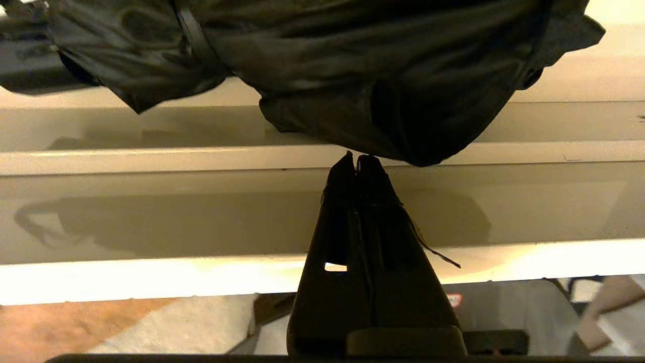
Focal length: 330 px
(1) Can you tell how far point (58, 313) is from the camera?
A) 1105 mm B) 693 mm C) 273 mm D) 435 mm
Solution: B) 693 mm
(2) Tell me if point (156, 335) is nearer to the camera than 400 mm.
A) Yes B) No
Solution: B) No
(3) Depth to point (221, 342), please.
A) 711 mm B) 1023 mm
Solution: A) 711 mm
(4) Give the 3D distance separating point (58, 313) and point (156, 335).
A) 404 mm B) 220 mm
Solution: B) 220 mm
